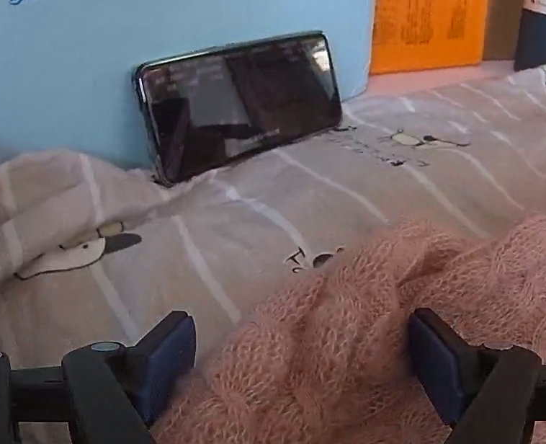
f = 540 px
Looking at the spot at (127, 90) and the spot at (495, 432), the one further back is the spot at (127, 90).
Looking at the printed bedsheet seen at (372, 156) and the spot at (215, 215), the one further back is the printed bedsheet seen at (372, 156).
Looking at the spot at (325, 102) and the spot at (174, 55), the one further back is the spot at (325, 102).
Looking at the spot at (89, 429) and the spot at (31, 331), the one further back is the spot at (31, 331).
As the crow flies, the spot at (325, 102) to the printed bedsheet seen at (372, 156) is 0.074 m.
